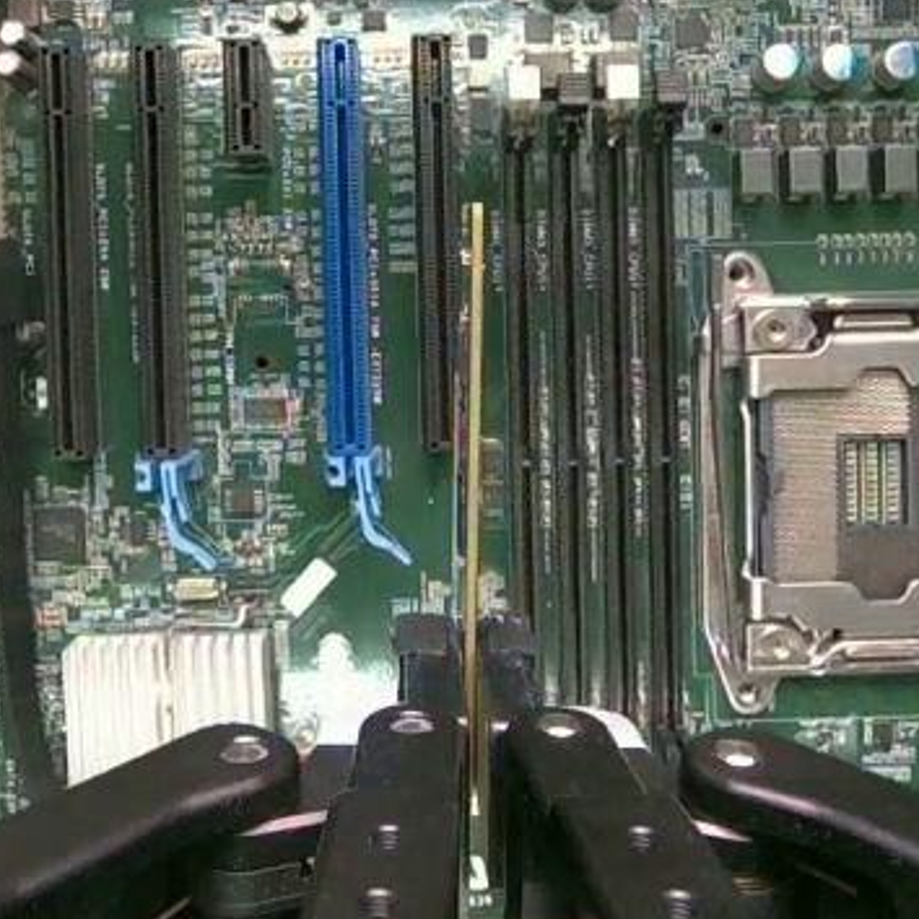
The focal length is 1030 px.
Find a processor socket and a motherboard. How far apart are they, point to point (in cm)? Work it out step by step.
Processor socket: pixel (870, 421), depth ≈ 22.5 cm
Motherboard: pixel (738, 141), depth ≈ 22.6 cm
Gap across the image ≈ 6.9 cm
Depth gap = 22.6 - 22.5 = 0.1 cm
Distance = sqrt(gap across the image^2 + depth gap^2) = sqrt(6.9^2 + 0.1^2) = 6.9 cm
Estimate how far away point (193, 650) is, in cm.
22.4
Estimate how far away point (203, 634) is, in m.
0.227
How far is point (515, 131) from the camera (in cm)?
21.5
